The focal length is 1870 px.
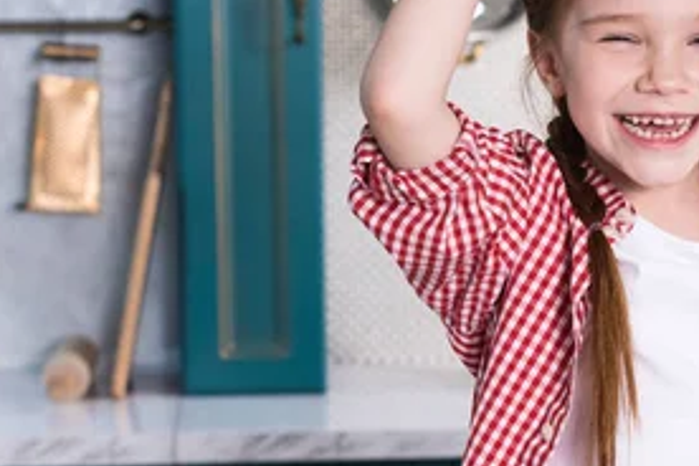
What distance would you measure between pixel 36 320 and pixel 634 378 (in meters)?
1.98

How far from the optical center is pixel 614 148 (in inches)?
62.0

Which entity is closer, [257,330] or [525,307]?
[525,307]

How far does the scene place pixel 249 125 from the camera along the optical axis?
9.72ft

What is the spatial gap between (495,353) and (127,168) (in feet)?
6.12

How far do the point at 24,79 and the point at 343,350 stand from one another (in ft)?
2.42

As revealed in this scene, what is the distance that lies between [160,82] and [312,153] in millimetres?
484

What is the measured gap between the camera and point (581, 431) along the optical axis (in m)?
1.61

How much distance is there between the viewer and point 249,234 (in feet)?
9.82

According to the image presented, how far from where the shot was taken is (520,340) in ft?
5.18

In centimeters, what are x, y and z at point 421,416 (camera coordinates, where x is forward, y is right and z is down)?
(284, 11, 28)

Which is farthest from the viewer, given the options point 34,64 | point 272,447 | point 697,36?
point 34,64

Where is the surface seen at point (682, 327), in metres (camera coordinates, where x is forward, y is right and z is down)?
(1.61, 0.29, 0.08)

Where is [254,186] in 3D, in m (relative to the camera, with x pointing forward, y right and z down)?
(2.97, -0.15, -0.07)

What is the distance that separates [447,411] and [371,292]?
1.66 ft

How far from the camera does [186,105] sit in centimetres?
297

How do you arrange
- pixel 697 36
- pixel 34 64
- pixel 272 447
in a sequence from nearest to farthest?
1. pixel 697 36
2. pixel 272 447
3. pixel 34 64

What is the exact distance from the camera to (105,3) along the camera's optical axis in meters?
3.31

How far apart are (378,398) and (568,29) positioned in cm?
151

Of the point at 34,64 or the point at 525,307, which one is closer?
the point at 525,307

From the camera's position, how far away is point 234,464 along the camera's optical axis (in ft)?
9.11

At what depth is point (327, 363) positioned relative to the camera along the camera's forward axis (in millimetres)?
3248

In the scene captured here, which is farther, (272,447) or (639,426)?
(272,447)
